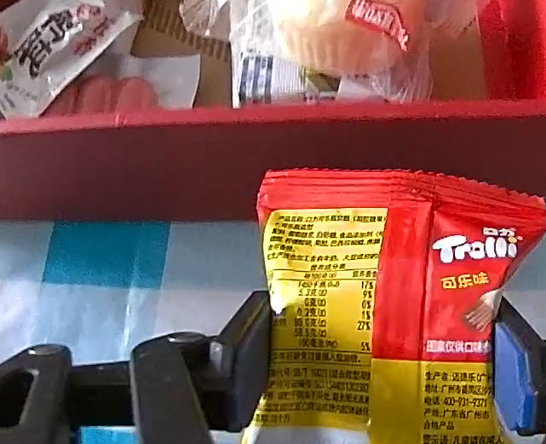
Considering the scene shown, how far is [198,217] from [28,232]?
0.079 metres

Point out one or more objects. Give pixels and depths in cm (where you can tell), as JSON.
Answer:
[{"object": "white nut packet", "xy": [54, 32], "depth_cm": 25.5}, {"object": "pink packet", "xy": [106, 92], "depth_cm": 25.6}, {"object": "red box", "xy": [284, 156]}]

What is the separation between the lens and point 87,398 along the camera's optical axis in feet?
0.299

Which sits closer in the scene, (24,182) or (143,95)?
(24,182)

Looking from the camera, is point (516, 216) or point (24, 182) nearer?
point (516, 216)

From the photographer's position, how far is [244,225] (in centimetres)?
24.2

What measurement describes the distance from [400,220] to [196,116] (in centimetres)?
7.6

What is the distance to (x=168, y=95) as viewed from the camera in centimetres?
26.0

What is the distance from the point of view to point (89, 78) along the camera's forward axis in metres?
0.256

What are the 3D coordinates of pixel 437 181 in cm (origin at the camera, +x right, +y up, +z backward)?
(3.8, 0.9, -14.2)

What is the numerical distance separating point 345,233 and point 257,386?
0.040 metres

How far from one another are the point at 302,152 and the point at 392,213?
0.202 ft

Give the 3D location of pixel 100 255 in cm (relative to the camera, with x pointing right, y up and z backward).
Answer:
(-6.9, -1.4, -24.8)

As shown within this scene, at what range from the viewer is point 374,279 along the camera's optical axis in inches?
5.03

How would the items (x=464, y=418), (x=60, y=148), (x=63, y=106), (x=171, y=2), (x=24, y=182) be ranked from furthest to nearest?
(x=171, y=2), (x=63, y=106), (x=24, y=182), (x=60, y=148), (x=464, y=418)

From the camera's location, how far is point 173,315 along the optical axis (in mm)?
232

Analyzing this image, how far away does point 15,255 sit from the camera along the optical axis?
256mm

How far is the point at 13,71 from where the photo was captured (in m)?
0.259
